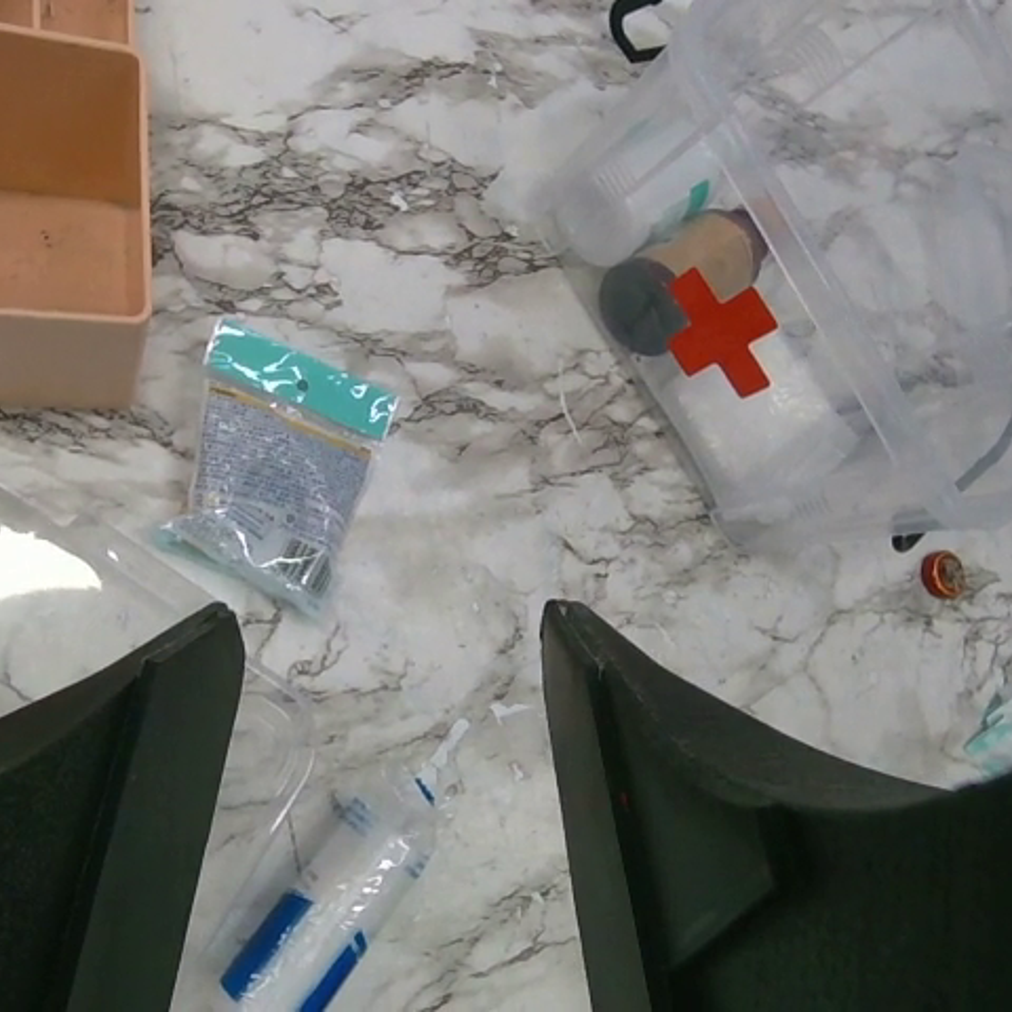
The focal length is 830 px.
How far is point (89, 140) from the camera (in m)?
0.272
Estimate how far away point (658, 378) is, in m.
0.376
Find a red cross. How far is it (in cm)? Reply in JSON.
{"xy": [719, 336], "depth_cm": 33.1}
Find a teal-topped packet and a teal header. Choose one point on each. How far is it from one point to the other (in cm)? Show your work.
Teal-topped packet: at (292, 431), depth: about 31.1 cm
Teal header: at (245, 359), depth: about 30.9 cm
Offset in the image plane: about 3.2 cm
Depth offset = 31.1 - 30.9 = 0.2 cm
Straight-line distance = sqrt(offset in the image plane^2 + depth offset^2) = sqrt(3.2^2 + 0.2^2) = 3.2 cm
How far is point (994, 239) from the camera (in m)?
0.514
